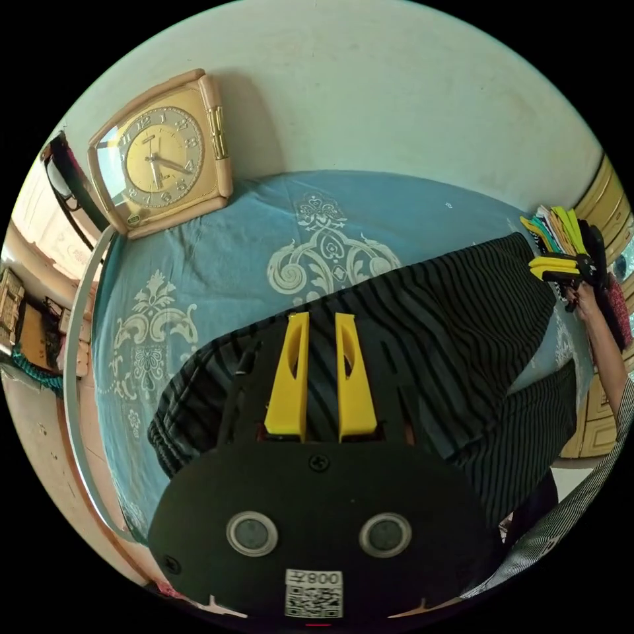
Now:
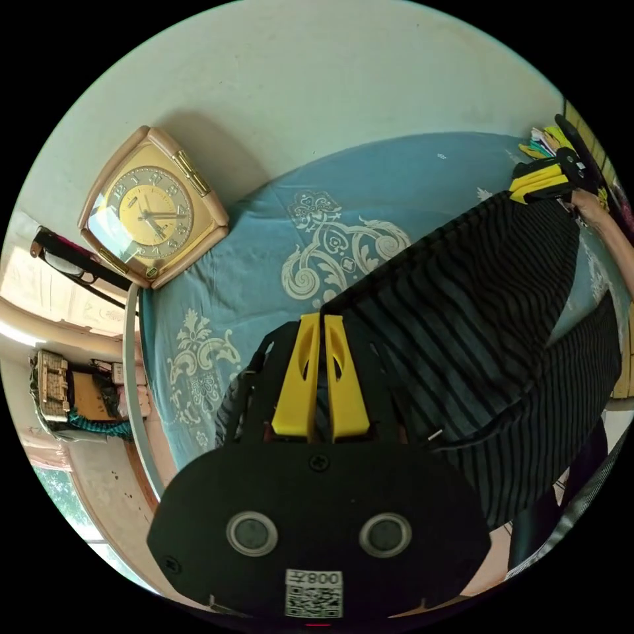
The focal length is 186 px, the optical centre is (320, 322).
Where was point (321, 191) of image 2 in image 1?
[331, 199]
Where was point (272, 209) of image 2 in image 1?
[278, 198]
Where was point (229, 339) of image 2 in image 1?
[191, 314]
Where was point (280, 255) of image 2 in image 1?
[272, 243]
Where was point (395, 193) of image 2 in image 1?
[399, 223]
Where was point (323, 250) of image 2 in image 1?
[318, 252]
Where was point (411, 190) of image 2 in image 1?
[414, 225]
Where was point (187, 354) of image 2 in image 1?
[140, 319]
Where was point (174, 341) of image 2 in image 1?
[130, 301]
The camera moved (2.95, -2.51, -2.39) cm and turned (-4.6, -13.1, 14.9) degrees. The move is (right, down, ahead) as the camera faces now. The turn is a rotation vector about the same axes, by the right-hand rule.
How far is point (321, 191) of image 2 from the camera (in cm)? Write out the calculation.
Same point in image 1: (331, 199)
Lens distortion: too large to triangulate
Depth ≈ 40.0 cm
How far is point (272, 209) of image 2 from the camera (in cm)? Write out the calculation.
Same point in image 1: (278, 198)
Lens distortion: too large to triangulate
Depth ≈ 43.0 cm
